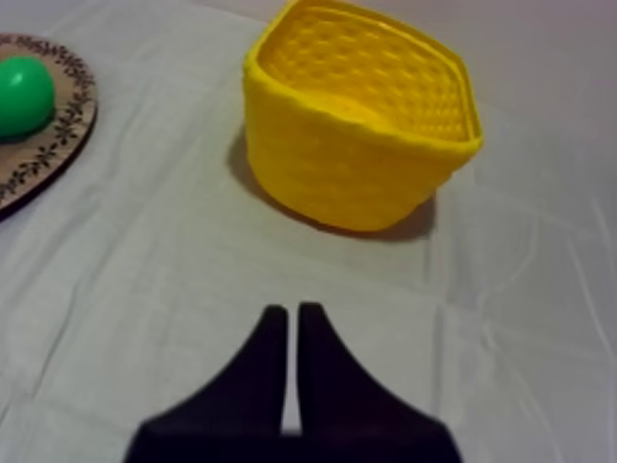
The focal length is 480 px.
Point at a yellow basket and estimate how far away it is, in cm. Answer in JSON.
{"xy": [365, 131], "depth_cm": 29.5}
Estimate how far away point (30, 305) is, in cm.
26.0
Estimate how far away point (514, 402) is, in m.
0.315
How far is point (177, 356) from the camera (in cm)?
27.2
